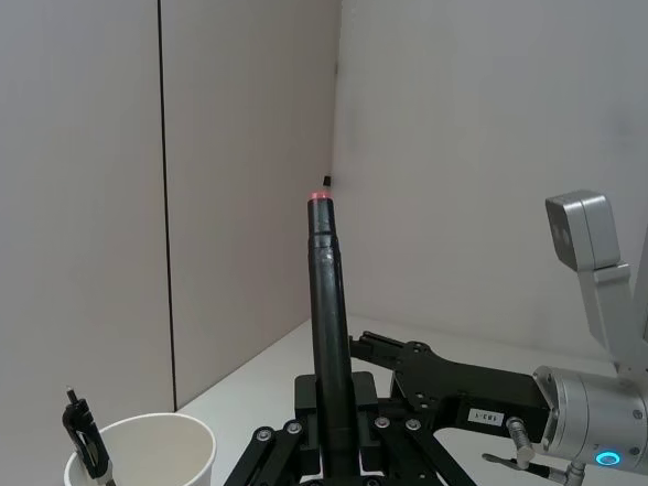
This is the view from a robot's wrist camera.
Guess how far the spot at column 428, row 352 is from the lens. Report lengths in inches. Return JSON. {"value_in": 12.7}
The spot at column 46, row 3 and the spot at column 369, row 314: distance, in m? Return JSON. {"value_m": 0.644}
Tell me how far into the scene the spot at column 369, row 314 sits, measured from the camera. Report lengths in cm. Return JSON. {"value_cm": 80.1}
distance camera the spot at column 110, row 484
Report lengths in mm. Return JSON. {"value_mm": 276}
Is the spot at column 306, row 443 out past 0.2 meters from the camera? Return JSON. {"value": false}
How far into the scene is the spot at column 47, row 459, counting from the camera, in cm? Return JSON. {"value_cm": 36.1}
